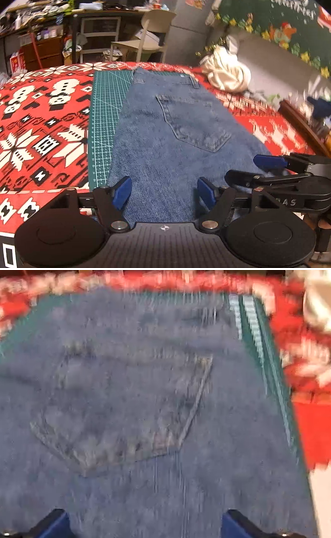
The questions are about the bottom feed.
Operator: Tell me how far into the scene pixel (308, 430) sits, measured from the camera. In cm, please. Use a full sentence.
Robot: Along the camera's viewing axis, pixel (308, 430) is 24.1 cm out.
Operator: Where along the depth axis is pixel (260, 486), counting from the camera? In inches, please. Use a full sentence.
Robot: The z-distance from the camera to pixel (260, 486) is 7.5 in.
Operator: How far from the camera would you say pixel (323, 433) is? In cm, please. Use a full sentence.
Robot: The range from the camera to pixel (323, 433) is 23.8 cm.
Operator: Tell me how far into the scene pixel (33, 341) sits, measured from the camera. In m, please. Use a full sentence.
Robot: Along the camera's viewing axis, pixel (33, 341) is 0.290 m out.
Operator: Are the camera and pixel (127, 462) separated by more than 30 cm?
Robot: No
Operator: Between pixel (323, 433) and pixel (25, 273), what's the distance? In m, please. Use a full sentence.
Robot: Pixel (323, 433) and pixel (25, 273) are 1.742 m apart.
